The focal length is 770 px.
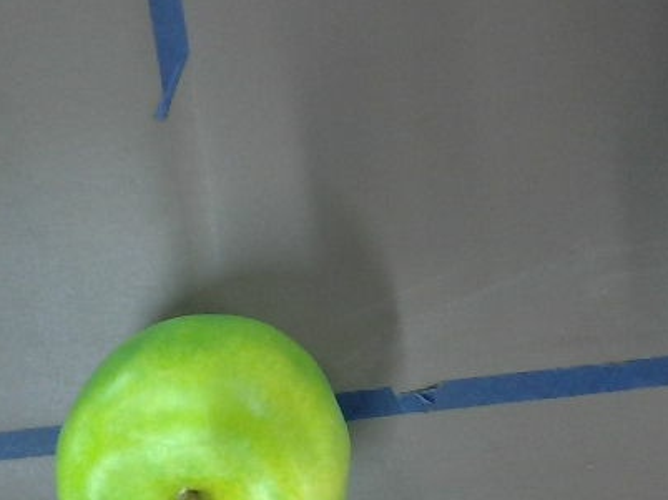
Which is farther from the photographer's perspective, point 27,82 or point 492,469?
point 492,469

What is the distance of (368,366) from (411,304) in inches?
0.96

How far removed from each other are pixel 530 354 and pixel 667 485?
0.064m

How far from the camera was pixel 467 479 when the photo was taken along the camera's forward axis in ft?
0.837

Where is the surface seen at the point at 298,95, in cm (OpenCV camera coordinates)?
(-1.1, -4.7, 23.5)

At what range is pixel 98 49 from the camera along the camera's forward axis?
23.2 cm

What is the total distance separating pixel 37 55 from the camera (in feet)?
0.761

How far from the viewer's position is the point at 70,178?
0.238 m

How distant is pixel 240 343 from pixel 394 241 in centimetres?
6.8

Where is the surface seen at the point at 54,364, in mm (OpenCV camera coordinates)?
(-92, 38, 247)

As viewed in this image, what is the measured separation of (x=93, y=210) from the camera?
9.42 inches

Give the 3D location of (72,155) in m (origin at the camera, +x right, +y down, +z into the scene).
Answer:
(-0.081, -0.029, 0.237)

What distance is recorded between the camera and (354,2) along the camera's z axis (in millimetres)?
232

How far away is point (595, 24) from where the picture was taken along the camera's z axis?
23.4 centimetres

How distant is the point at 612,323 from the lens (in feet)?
0.813

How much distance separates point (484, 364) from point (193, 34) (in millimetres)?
136

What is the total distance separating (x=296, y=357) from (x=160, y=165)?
0.078 m

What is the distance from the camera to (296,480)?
0.610ft

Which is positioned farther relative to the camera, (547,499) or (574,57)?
(547,499)

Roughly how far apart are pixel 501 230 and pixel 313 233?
5.8cm

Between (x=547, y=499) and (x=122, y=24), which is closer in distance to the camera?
(x=122, y=24)
